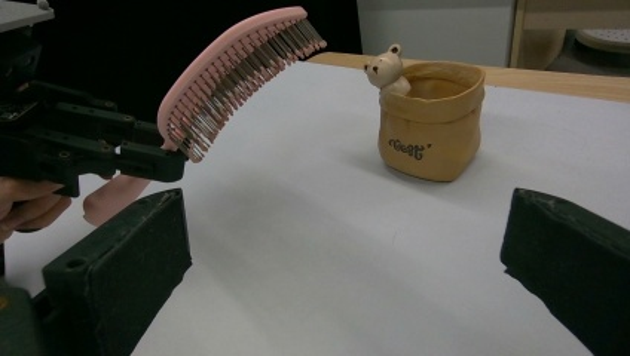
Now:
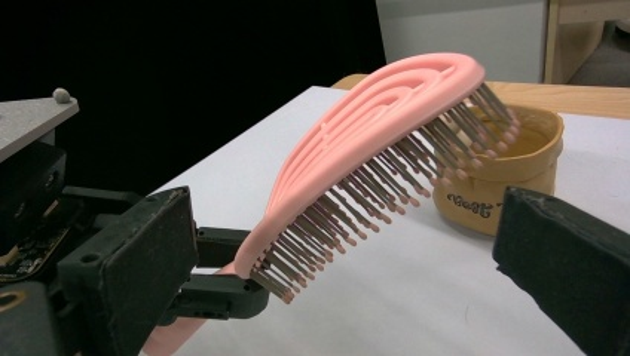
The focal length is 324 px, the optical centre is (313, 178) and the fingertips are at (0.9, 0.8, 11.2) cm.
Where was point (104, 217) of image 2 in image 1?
[64, 104]
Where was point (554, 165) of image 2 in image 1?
[477, 111]
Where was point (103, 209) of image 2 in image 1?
[63, 100]
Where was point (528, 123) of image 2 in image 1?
[460, 79]
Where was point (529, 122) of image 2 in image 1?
[461, 78]
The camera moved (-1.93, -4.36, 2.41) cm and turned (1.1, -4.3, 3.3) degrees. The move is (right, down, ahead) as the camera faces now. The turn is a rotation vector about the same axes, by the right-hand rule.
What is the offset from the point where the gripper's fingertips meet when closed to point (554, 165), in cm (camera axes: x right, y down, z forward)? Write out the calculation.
Same point in image 1: (477, 111)
Lens distortion: small
With the camera's turn undone = (477, 111) rotated by (-1.1, 4.3, -3.3) degrees = (504, 104)
Disparity in y = 104 - 165 = -61 px
Pixels from centre = 104 - 178 = -74 px
Depth = (focal length · move down - pixels from centre · move ahead) / disparity = (324 · (-4.36) - (-74) · 2.41) / (-61) = (-1412.64 - (-178.34)) / (-61) = -1234.3 / (-61) = 20.2 cm
Right of the camera ≈ 15.2 cm
Down from the camera ≈ -0.9 cm
From the fingertips = (right, down, depth) - fingertips = (15.2, -0.9, 20.2) - (0.9, 0.8, 11.2) = (14.3, -1.7, 9.0) cm
Would the fingertips close on that exact spot? no
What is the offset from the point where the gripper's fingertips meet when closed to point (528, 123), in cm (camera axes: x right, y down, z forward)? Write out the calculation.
Same point in image 1: (460, 79)
Lens distortion: small
With the camera's turn undone = (460, 79) rotated by (-1.1, 4.3, -3.3) degrees = (483, 73)
Disparity in y = 73 - 123 = -50 px
Pixels from centre = 73 - 178 = -105 px
Depth = (focal length · move down - pixels from centre · move ahead) / disparity = (324 · (-4.36) - (-105) · 2.41) / (-50) = (-1412.64 - (-253.05)) / (-50) = -1159.59 / (-50) = 23.2 cm
Right of the camera ≈ 15.6 cm
Down from the camera ≈ -4.0 cm
From the fingertips = (right, down, depth) - fingertips = (15.6, -4.0, 23.2) - (0.9, 0.8, 11.2) = (14.7, -4.8, 12.0) cm
Would the fingertips close on that exact spot? no
